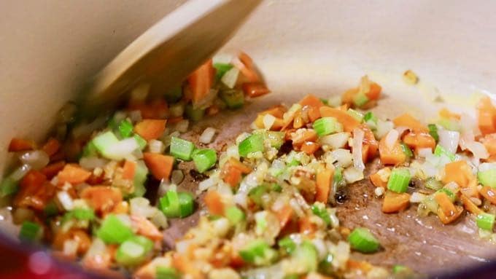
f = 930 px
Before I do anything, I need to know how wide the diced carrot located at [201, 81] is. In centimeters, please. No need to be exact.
1 centimeter
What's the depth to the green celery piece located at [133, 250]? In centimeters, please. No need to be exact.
28 centimeters
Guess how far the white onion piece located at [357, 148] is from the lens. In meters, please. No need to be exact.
0.33 meters
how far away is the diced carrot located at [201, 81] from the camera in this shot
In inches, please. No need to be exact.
14 inches
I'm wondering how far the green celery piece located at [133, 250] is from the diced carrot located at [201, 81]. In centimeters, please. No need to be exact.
9 centimeters
